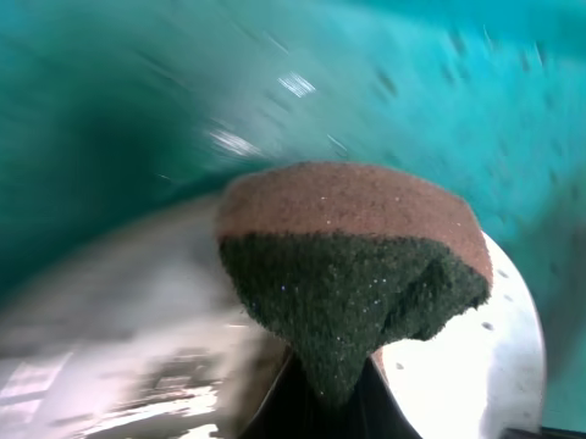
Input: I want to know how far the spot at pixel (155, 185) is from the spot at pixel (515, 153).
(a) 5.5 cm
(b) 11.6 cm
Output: b
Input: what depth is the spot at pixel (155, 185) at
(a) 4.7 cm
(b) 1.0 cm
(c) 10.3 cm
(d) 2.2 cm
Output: c
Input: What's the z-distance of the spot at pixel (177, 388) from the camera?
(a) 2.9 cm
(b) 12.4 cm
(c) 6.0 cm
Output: b
